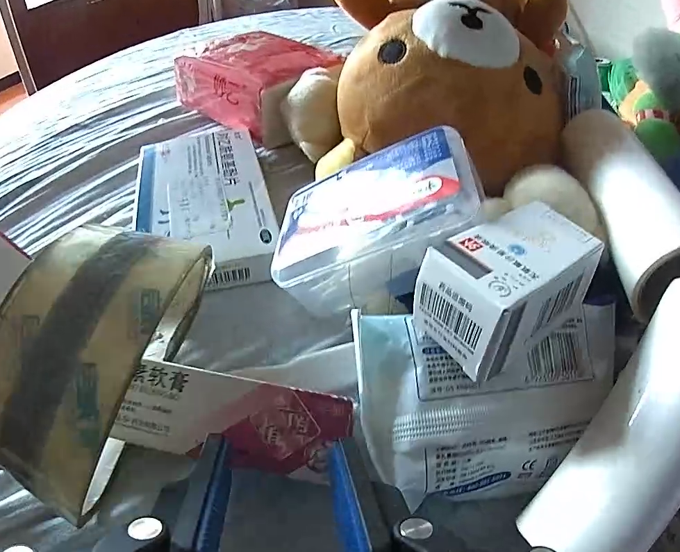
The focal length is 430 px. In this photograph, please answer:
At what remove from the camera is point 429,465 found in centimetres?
13.6

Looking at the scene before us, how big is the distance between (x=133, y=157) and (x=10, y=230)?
10.3 cm

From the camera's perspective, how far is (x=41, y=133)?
32.4 centimetres

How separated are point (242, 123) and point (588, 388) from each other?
0.262m

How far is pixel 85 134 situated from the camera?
312 mm

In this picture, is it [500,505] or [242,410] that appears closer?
[242,410]

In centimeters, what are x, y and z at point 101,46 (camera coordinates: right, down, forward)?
(-83.2, -90.4, 124.8)

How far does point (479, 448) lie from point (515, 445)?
0.014 meters

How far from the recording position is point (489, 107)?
20.0 cm

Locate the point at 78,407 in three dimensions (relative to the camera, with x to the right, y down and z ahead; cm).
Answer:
(-6.2, 3.0, 8.5)

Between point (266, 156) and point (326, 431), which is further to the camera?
point (266, 156)

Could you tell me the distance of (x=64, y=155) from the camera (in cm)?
28.7

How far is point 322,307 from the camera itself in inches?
7.27

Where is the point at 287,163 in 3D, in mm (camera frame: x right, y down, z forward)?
(-32, -74, 270)

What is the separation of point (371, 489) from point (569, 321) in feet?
0.365

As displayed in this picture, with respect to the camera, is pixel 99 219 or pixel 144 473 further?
pixel 99 219

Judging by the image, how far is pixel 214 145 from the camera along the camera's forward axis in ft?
0.873

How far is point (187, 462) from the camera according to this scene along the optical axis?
5.47 inches

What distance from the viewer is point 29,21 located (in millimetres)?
1031

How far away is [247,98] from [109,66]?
1.069ft

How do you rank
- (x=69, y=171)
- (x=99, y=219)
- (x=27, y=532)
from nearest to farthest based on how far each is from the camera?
1. (x=27, y=532)
2. (x=99, y=219)
3. (x=69, y=171)

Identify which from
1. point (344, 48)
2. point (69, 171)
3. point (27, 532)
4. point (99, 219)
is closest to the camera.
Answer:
point (27, 532)

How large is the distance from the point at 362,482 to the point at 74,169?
0.993 feet
